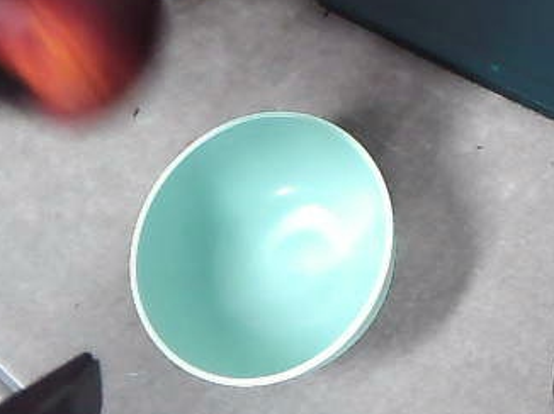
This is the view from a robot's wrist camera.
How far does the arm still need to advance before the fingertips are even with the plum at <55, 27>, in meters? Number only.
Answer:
0.054
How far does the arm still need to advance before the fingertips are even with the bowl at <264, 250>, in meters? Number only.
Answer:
0.239
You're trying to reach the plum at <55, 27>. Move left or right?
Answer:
left
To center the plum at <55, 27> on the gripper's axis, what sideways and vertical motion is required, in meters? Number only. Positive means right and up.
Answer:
-0.056, 0.047
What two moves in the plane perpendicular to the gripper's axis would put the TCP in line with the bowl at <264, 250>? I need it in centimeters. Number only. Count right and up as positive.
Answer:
-3.2, -9.2
